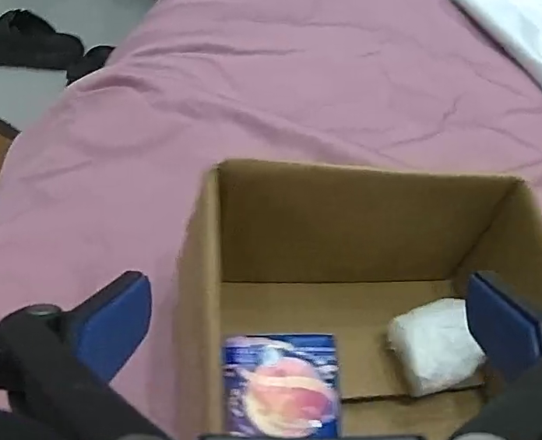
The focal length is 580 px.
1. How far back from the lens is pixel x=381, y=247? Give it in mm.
about 302 mm
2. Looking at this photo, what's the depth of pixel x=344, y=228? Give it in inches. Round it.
about 11 in
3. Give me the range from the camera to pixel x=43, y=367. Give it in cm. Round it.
about 8 cm
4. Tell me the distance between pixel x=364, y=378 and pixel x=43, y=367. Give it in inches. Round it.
about 9 in
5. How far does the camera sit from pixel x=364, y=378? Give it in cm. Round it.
about 29 cm
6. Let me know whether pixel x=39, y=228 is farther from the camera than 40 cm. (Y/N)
N
